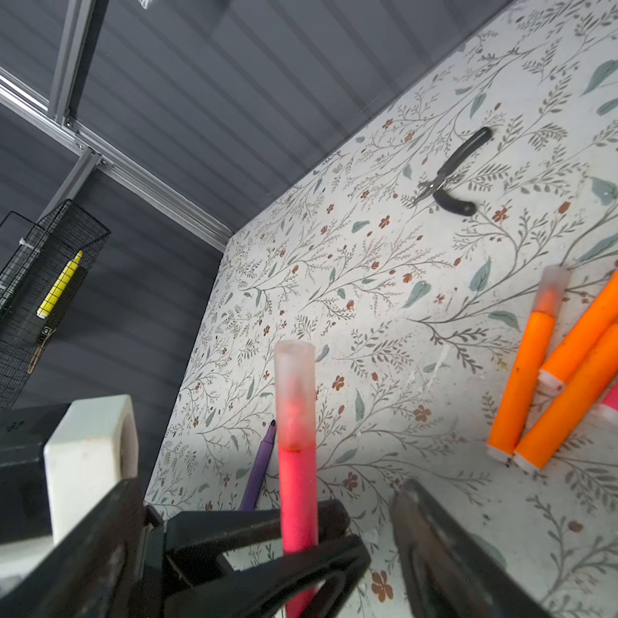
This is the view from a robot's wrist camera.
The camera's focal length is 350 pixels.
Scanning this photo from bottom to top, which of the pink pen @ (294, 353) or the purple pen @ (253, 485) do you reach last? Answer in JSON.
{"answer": "the pink pen"}

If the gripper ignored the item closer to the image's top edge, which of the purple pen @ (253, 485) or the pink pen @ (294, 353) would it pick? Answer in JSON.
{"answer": "the purple pen"}

